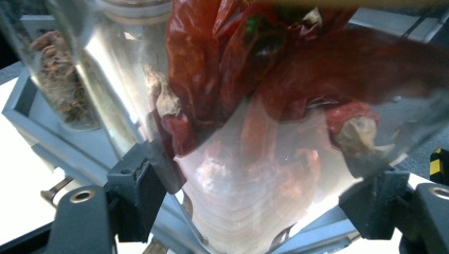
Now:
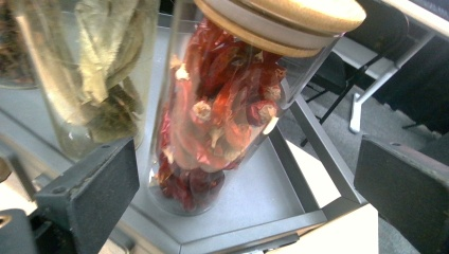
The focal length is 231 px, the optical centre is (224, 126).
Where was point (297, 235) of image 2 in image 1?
[348, 239]
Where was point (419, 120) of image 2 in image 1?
out of view
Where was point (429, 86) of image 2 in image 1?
out of view
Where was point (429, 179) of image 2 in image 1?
on the gripper
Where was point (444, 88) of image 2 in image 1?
out of view
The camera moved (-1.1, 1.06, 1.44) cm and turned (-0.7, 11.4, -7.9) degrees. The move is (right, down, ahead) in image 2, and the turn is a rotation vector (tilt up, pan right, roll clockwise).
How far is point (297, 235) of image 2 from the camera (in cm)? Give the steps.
In image 1: (348, 239)
Lens distortion: small
Without the rotation = (348, 239) rotated by (0.7, -11.4, 7.9) degrees = (279, 239)
Disparity in x = 279 - 297 = -18 px
Pixels from centre = 279 - 224 = 55 px
Depth = (focal length × move right - pixels from centre × move ahead) / disparity = (231 × (-1.1) - 55 × 1.44) / (-18) = (-254.1 - 79.2) / (-18) = -333.3 / (-18) = 18.5 cm
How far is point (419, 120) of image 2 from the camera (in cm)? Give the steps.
In image 1: out of view, so can't triangulate
Depth by eye ≈ 196.2 cm
